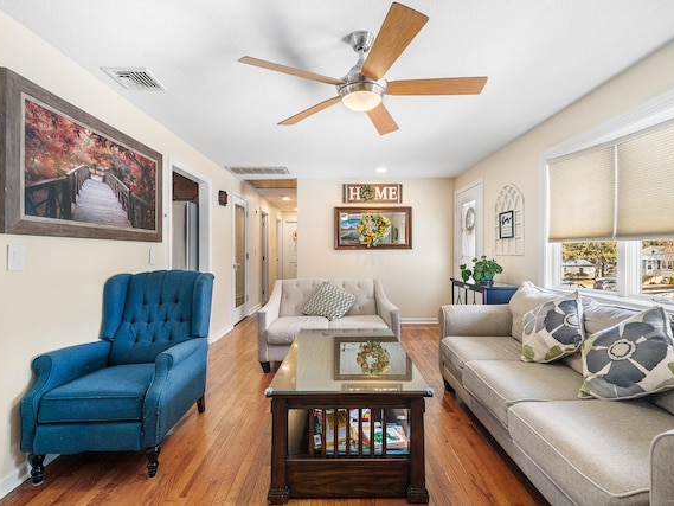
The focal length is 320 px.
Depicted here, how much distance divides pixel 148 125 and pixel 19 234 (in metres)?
1.57

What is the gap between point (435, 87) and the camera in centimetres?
181

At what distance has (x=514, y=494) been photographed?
1.52 m

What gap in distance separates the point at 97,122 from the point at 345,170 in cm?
301

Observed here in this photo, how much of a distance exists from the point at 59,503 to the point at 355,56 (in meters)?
2.78

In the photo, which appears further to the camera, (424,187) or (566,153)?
(424,187)

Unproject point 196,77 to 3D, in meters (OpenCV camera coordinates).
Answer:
(-0.95, -1.19, 2.21)

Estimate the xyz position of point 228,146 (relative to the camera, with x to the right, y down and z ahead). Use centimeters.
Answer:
(-121, -119, 364)

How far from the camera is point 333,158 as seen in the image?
13.4ft

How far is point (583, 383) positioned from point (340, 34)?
2.23 metres

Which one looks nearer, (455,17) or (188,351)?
(455,17)

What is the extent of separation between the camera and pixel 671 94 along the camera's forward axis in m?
1.73

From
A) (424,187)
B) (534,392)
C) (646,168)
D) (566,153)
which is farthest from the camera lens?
(424,187)

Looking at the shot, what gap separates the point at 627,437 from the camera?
3.81 feet

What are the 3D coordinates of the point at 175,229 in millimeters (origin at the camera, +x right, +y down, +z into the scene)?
(-2109, -310, 4292)

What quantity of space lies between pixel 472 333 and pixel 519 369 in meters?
0.76

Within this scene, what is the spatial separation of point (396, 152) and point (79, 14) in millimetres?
2968

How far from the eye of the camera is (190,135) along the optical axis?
3320 mm

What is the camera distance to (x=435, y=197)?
510 cm

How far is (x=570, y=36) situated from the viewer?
1722 millimetres

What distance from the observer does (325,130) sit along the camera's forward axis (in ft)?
10.4

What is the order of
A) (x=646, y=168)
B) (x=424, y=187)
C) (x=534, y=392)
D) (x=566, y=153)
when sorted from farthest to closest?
(x=424, y=187) > (x=566, y=153) > (x=646, y=168) > (x=534, y=392)

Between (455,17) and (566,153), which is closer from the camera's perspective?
(455,17)
